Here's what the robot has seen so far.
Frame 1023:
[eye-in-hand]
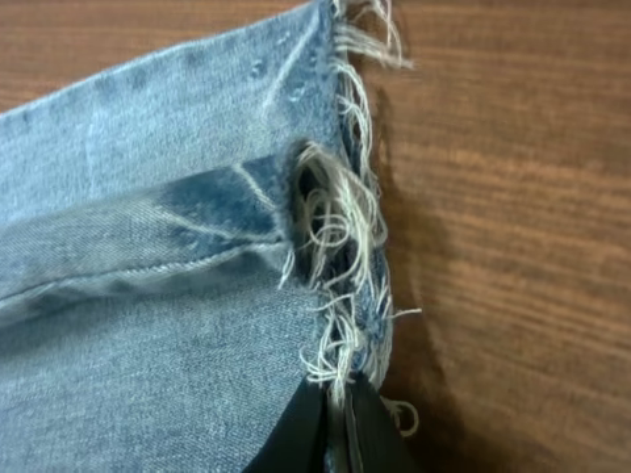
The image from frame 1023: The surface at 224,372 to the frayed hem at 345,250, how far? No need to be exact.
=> approx. 5 centimetres
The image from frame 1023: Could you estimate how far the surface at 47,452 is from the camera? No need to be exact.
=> approx. 13 centimetres
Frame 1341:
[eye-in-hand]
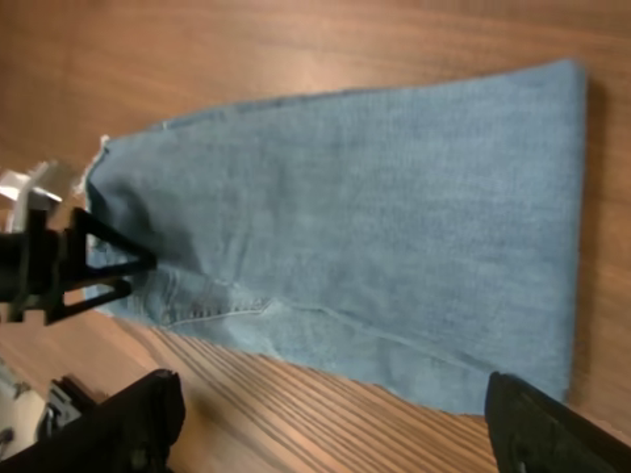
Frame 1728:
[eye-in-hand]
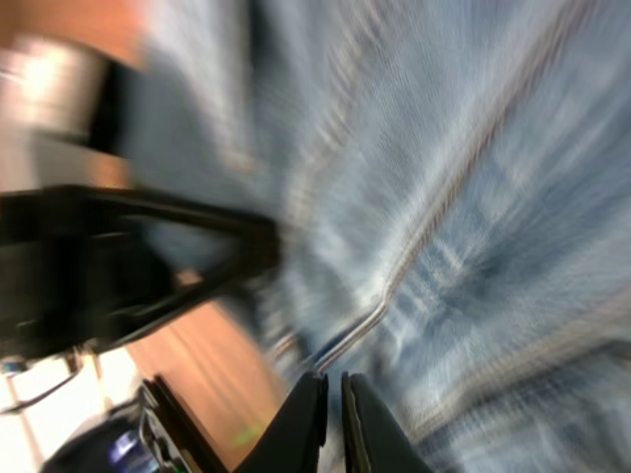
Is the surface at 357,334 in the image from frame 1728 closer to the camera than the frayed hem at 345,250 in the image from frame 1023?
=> no
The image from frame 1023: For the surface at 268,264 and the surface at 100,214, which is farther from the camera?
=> the surface at 100,214
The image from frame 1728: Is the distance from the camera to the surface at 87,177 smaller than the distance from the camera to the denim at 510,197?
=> no
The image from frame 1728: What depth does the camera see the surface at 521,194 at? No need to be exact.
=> approx. 12 centimetres
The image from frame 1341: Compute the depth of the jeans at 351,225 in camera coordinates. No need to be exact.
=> approx. 34 centimetres
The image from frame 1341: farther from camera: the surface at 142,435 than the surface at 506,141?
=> no
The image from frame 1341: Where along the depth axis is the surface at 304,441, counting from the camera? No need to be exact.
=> approx. 38 centimetres
